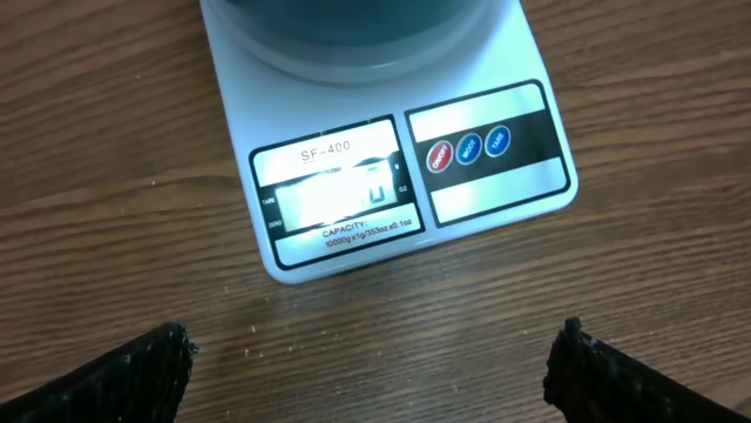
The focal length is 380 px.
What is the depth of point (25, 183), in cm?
18.7
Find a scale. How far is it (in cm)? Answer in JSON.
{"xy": [400, 142], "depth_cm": 17.5}
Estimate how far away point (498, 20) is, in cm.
18.4
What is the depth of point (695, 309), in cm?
18.6
